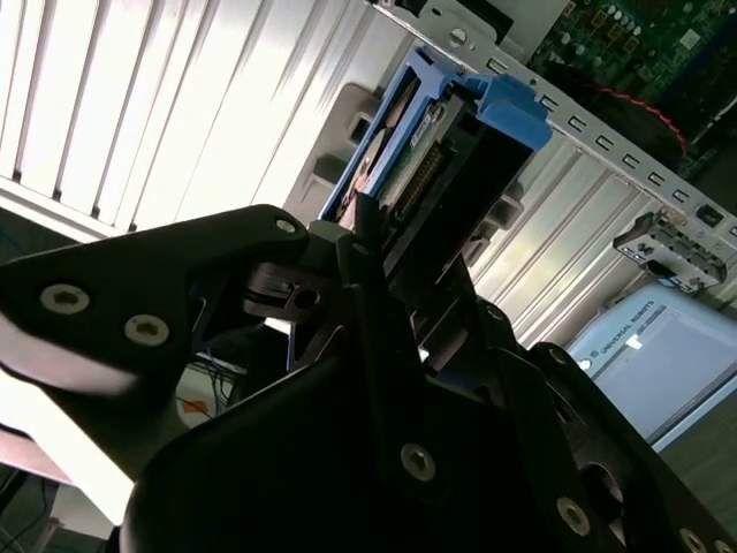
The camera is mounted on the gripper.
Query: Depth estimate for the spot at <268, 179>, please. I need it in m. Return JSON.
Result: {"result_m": 0.458}
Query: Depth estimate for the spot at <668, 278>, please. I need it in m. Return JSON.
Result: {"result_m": 0.354}
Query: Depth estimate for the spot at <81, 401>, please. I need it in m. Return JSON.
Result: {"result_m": 0.066}
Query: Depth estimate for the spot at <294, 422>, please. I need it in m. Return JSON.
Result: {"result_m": 0.070}
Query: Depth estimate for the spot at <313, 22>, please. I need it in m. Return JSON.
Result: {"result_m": 0.386}
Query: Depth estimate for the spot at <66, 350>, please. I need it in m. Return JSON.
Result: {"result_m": 0.062}
